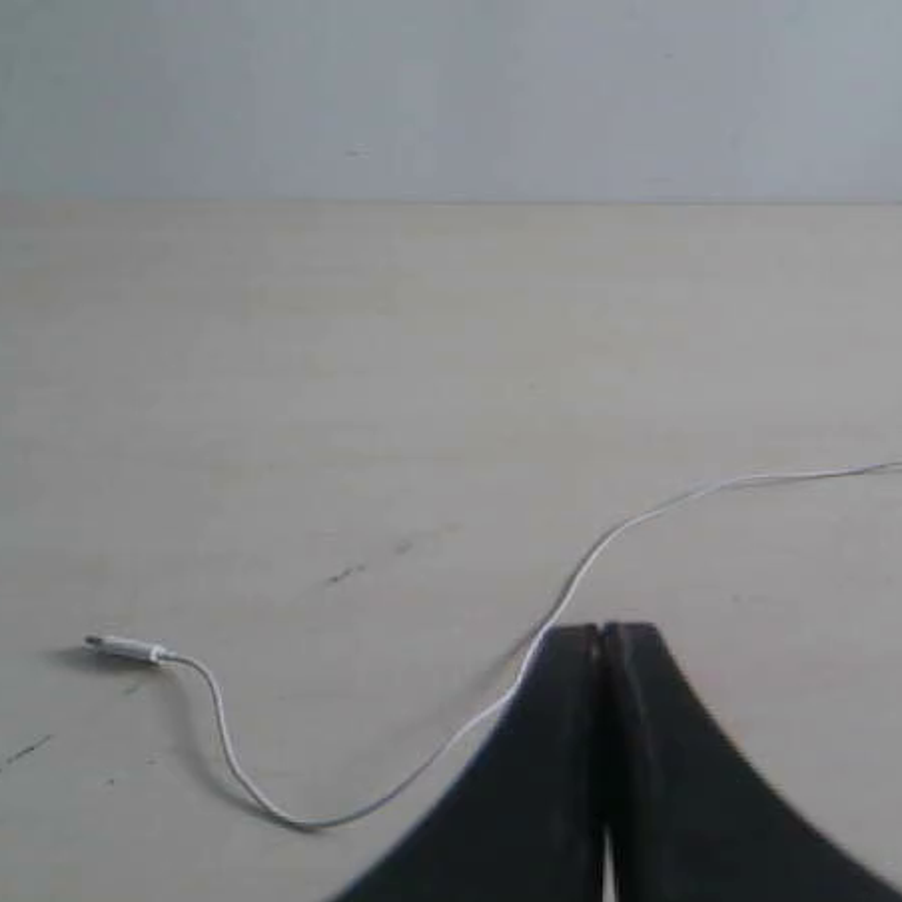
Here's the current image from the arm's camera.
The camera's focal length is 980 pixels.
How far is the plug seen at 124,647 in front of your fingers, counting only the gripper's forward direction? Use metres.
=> 0.191 m forward.
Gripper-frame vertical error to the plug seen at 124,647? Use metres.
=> 0.115 m down.
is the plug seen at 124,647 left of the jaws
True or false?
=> True
